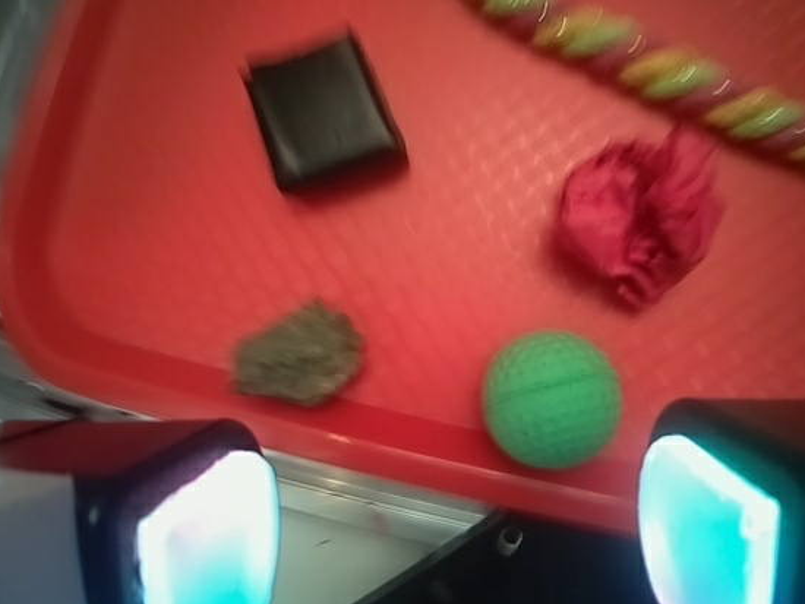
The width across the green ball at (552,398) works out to 0.041 meters.
